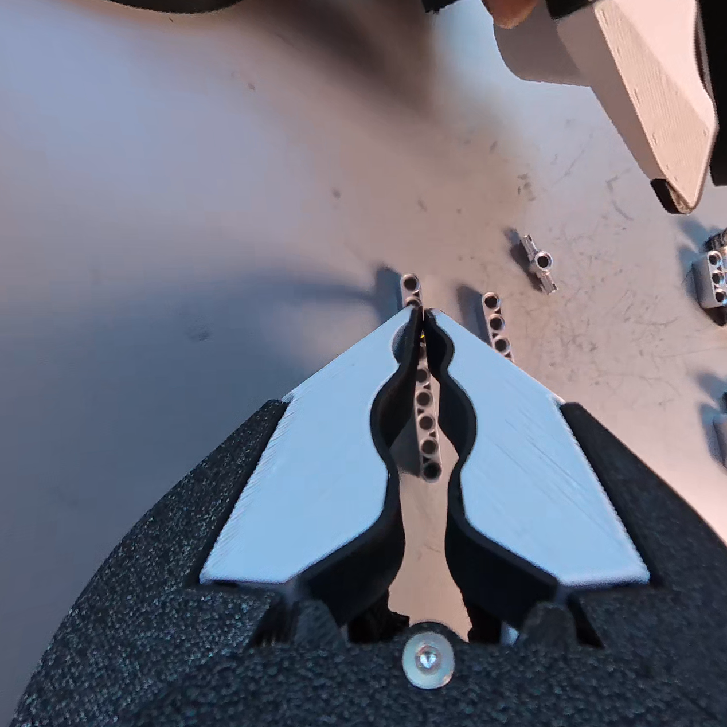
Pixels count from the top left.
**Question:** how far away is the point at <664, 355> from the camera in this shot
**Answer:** approx. 0.17 metres

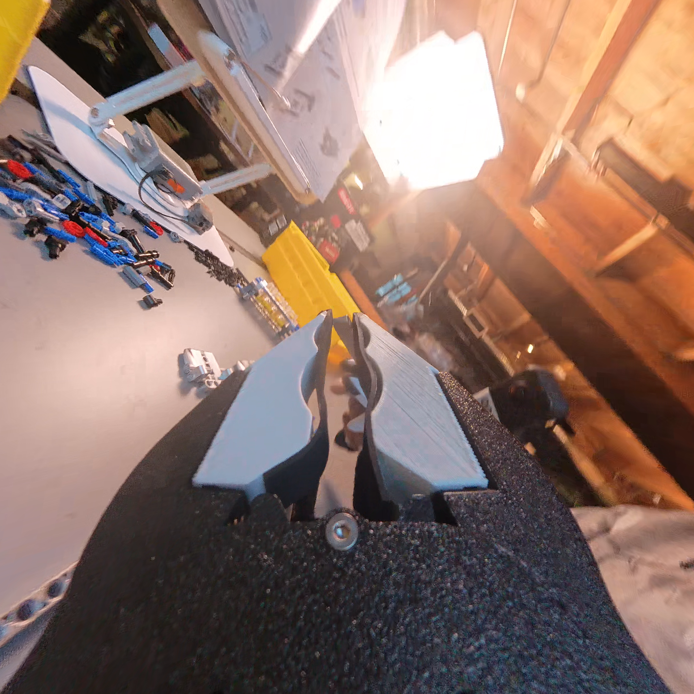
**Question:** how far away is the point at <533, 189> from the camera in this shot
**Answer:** approx. 3.49 metres

